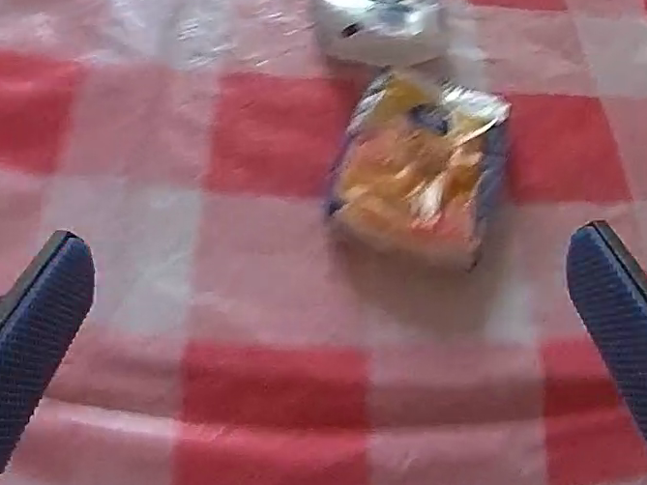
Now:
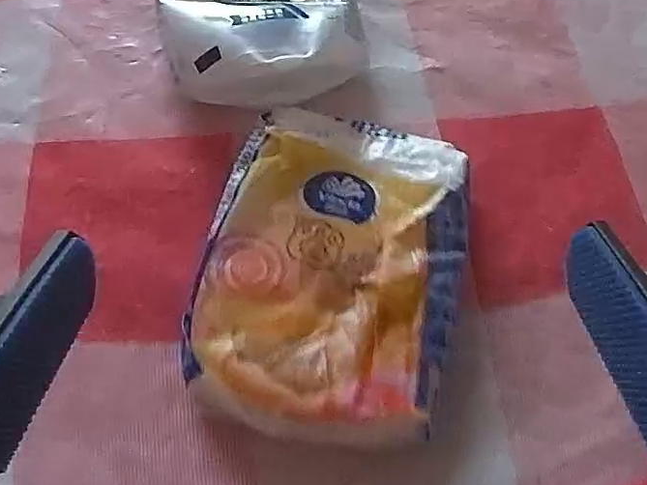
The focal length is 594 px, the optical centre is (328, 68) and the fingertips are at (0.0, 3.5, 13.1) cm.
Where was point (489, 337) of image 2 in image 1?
[517, 220]
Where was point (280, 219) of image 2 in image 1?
[394, 126]
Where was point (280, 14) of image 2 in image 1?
[396, 9]
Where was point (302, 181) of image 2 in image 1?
[408, 107]
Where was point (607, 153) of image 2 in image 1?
[602, 126]
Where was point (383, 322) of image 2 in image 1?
[454, 187]
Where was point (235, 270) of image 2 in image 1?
[366, 150]
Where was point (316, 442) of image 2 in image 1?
[408, 252]
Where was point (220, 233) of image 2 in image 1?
[356, 130]
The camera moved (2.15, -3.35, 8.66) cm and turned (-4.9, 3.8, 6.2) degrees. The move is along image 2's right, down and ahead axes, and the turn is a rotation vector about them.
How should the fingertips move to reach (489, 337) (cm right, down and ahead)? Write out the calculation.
Same point in image 1: (517, 220)
Lens distortion: too large to triangulate
Estimated depth ≈ 12.9 cm
Right of the camera ≈ 3.9 cm
Down from the camera ≈ 6.5 cm
From the fingertips = (right, down, depth) − fingertips = (3.9, 6.5, 12.9) − (0.0, 3.5, 13.1) = (3.9, 3.0, -0.2) cm
Between the fingers? no
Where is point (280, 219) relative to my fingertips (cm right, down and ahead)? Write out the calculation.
Same point in image 1: (394, 126)
Lens distortion: small
Without the rotation = (394, 126) rotated by (4.9, -3.8, -6.2) degrees = (357, 70)
Disparity in y = 70 − 219 = -149 px
Pixels from centre = 70 − 68 = 2 px
Depth = (focal length × move down − pixels from centre × move ahead) / disparity = (594 × (-3.35) − 2 × 8.66) / (-149) = (-1989.9 − 17.32) / (-149) = -2007.22 / (-149) = 13.5 cm
Right of the camera = (x − centre x) × depth / focal length = (280 − 328) × 13.5 / 594 = -1.1 cm
Down from the camera = (y − centre y) × depth / focal length = (219 − 68) × 13.5 / 594 = 3.4 cm
From the fingertips = (right, down, depth) − fingertips = (-1.1, 3.4, 13.5) − (0.0, 3.5, 13.1) = (-1.1, -0.1, 0.4) cm
Between the fingers? yes
